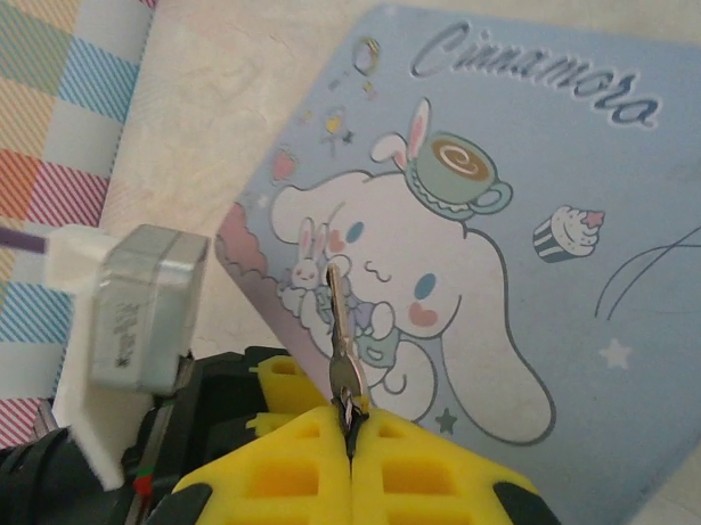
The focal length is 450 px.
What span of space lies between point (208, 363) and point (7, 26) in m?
0.63

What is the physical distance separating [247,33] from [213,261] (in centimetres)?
21.4

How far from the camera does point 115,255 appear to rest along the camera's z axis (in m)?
0.12

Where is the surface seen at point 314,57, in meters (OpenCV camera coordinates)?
(-0.027, -0.153, 0.334)

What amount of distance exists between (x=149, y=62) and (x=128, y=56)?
0.10 meters

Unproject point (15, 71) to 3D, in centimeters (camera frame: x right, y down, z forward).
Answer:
(-43.1, -24.6, 56.6)

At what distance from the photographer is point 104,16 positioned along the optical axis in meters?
0.62

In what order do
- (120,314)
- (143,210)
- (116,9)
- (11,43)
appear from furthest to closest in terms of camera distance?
1. (116,9)
2. (11,43)
3. (143,210)
4. (120,314)

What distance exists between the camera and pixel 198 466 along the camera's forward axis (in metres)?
0.14

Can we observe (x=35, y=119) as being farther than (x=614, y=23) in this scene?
Yes

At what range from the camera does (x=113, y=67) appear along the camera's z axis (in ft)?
2.10

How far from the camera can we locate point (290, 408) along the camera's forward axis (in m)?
0.18

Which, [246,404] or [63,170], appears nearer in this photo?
[246,404]

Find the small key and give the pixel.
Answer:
[339, 321]

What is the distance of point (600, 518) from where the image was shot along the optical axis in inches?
3.99

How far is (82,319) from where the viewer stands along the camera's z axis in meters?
0.12

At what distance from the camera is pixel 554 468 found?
0.11 meters

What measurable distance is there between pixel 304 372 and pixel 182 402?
0.05m
